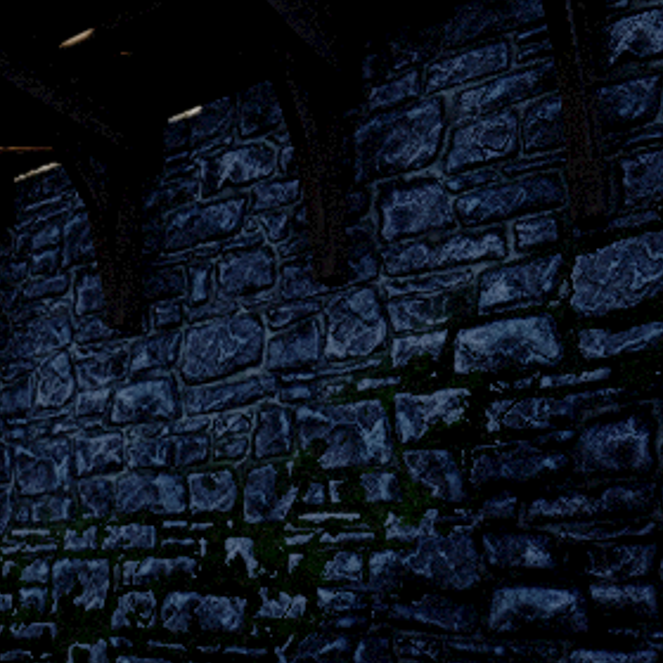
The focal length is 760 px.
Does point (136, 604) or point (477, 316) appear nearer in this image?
point (477, 316)

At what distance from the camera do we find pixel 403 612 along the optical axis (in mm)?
5312

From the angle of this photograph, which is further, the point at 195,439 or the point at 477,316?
the point at 195,439

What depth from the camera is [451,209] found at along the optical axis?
5.94 m

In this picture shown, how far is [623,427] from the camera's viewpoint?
189 inches

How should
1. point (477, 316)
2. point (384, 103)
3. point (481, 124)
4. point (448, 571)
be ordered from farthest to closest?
point (384, 103) > point (481, 124) > point (477, 316) > point (448, 571)

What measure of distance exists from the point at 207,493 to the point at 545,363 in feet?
10.2

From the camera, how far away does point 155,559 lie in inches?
263

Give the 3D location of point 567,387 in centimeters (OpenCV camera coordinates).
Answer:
(163, 40, 514)

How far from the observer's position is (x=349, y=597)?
561 cm

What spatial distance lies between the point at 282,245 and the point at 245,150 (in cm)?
107

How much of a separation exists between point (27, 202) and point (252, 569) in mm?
5011

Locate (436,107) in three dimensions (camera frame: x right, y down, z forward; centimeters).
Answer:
(85, -173, 622)

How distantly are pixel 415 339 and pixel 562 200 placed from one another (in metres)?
1.45

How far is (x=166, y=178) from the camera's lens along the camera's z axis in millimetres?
7646

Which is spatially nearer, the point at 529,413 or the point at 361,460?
the point at 529,413

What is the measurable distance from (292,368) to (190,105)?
2909mm

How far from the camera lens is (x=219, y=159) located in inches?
289

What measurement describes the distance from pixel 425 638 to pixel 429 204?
10.8 ft

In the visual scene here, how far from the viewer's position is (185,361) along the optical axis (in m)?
7.01

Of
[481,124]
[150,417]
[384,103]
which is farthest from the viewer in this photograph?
[150,417]

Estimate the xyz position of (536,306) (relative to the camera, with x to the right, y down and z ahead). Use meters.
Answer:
(1.47, -0.15, 5.40)

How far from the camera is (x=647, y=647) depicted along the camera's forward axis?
4255mm
